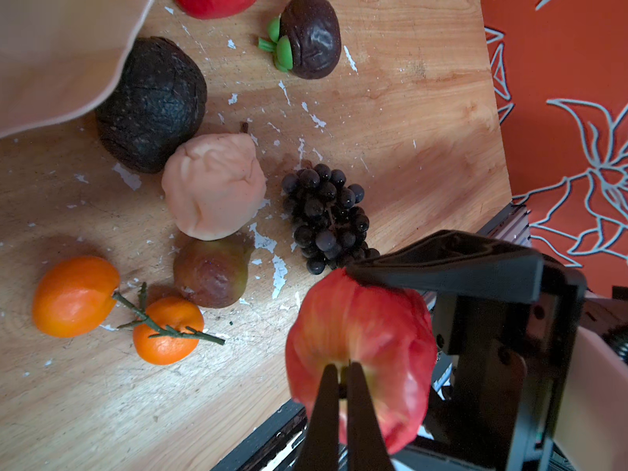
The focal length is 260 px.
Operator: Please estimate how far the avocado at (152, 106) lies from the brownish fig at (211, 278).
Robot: 10.4 centimetres
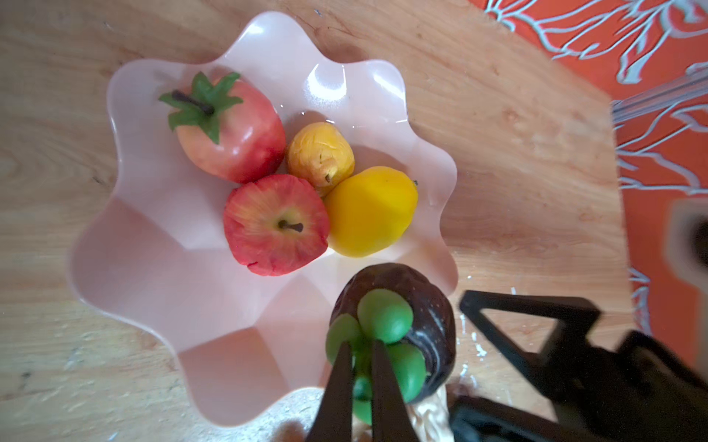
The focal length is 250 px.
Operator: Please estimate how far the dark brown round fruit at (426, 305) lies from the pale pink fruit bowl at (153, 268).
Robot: 15.0 centimetres
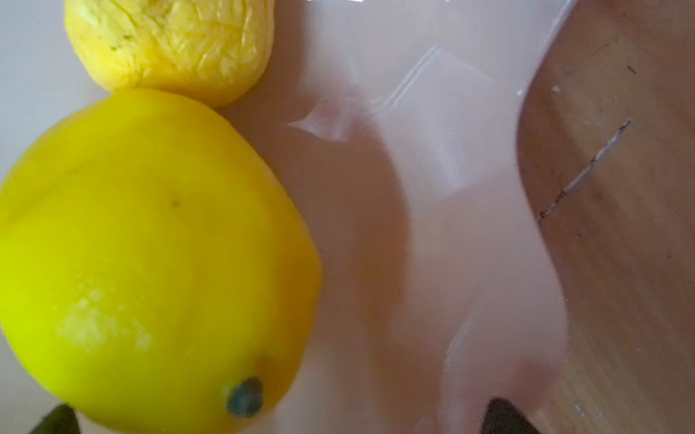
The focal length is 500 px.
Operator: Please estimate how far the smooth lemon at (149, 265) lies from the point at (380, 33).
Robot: 8.9 centimetres
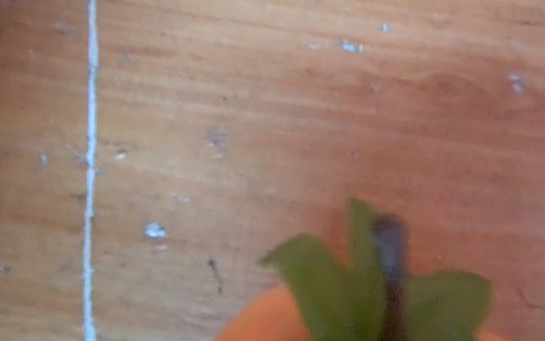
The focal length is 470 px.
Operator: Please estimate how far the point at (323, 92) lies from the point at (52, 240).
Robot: 6.7 centimetres
